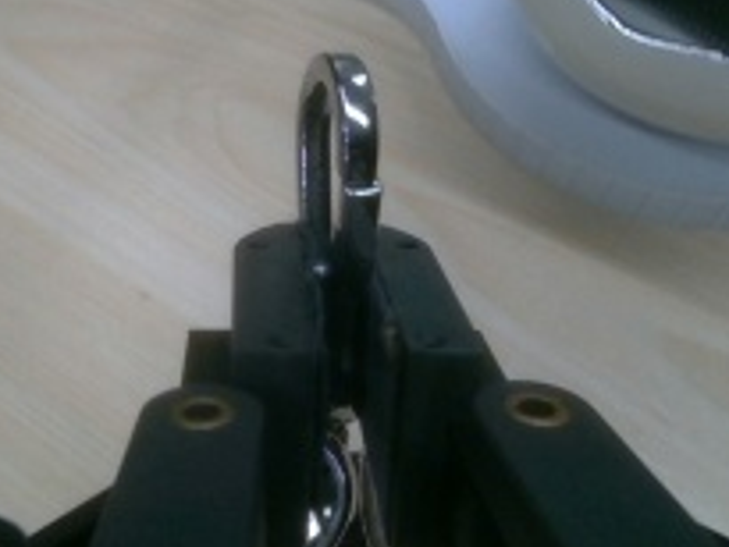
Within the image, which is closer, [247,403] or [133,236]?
[247,403]

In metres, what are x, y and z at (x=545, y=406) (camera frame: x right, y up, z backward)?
(0.016, -0.012, -0.072)

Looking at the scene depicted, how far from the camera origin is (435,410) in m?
0.076

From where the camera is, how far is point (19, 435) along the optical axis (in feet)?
0.696

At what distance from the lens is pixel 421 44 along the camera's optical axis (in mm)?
272

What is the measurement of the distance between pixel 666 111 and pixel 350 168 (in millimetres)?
146

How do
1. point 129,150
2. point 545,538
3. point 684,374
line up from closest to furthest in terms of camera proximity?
1. point 545,538
2. point 684,374
3. point 129,150

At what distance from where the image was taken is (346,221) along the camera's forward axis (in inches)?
3.50

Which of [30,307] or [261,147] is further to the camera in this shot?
[261,147]

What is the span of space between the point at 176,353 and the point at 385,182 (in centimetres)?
8.5

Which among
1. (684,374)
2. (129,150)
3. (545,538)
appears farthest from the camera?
(129,150)

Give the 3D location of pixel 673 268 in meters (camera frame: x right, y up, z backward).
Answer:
(0.088, 0.002, -0.237)

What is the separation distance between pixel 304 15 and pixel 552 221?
0.115m

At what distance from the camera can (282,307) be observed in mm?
82

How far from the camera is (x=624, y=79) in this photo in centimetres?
20.1

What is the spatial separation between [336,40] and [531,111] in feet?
0.246

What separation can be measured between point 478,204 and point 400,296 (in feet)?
0.542

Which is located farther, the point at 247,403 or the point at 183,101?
the point at 183,101

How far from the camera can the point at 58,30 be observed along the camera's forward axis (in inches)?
10.79

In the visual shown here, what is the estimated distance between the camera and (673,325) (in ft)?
0.753

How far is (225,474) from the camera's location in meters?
0.061

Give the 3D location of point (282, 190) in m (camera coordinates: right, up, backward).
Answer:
(-0.027, 0.027, -0.247)
